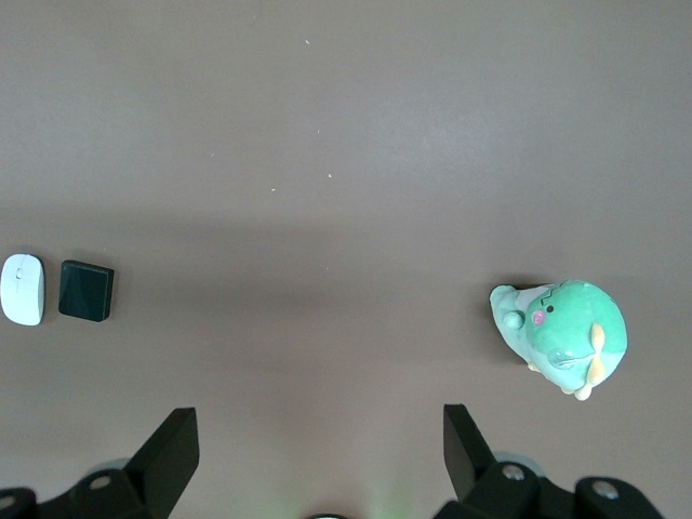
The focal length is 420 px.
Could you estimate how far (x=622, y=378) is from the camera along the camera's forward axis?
0.632 meters

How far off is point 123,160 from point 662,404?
88.8 cm

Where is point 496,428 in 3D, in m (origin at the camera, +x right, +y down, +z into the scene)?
(0.235, 0.265, 0.658)

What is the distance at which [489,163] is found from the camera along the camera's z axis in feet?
1.901

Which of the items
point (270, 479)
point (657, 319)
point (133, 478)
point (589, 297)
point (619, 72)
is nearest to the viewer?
point (133, 478)

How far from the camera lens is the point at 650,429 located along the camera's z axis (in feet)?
2.119

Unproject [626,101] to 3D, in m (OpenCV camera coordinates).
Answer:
(0.372, -0.214, 0.555)

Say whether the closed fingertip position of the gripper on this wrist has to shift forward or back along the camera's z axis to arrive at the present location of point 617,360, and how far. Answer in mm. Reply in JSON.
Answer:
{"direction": "forward", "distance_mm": 279}

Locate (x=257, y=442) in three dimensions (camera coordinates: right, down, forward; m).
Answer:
(-0.149, 0.298, 0.683)

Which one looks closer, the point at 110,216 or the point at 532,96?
the point at 532,96

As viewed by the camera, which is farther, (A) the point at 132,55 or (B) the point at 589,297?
(A) the point at 132,55

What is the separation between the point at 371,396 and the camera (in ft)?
2.155

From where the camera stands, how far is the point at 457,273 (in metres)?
0.612

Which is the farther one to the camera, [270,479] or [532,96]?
[270,479]

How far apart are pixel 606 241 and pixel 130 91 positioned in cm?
70.7

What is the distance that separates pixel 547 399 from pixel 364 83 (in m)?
0.544

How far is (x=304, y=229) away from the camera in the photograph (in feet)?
2.002

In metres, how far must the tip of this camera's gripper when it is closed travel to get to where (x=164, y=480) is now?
0.059

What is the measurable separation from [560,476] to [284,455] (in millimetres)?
449

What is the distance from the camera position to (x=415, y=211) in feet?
1.959

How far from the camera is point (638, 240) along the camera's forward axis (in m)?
0.590

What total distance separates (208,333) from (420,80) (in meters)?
0.483

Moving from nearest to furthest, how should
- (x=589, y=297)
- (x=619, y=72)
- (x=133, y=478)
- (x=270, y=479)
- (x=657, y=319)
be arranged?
1. (x=133, y=478)
2. (x=589, y=297)
3. (x=619, y=72)
4. (x=657, y=319)
5. (x=270, y=479)

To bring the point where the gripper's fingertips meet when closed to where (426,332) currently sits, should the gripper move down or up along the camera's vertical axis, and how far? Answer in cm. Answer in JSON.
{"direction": "down", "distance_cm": 4.8}

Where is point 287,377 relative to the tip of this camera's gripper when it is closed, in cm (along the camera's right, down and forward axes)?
(-8.6, 12.4, 49.4)

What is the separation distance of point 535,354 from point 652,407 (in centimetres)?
31.8

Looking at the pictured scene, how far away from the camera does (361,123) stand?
57.7 cm
